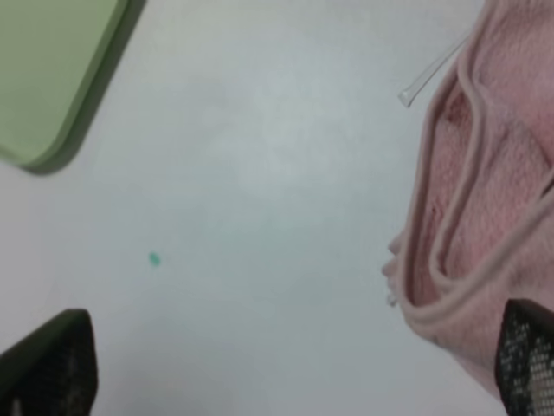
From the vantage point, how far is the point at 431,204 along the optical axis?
24.4 cm

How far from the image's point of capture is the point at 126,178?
1.049 ft

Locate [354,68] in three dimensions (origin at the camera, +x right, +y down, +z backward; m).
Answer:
(0.040, -0.076, -0.280)

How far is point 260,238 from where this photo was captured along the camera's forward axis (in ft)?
0.94

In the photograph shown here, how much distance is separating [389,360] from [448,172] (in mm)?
95

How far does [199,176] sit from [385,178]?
10.6cm

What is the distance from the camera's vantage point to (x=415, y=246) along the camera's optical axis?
243 mm

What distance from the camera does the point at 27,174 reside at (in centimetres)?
34.6

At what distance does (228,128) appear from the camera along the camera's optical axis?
30.0 centimetres

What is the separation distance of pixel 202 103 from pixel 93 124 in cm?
7.6

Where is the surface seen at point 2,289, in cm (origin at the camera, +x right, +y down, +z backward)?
(-17.8, 5.1, -34.3)

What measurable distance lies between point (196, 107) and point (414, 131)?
4.92 inches

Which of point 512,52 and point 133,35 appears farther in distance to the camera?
point 133,35

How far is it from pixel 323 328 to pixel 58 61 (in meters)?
0.24

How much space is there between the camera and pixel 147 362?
0.30 meters

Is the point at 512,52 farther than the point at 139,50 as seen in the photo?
No

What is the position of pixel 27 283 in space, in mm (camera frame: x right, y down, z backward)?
(-159, 46, -336)

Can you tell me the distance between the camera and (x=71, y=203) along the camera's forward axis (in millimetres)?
332

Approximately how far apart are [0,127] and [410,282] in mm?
285

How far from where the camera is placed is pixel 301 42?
29.1cm
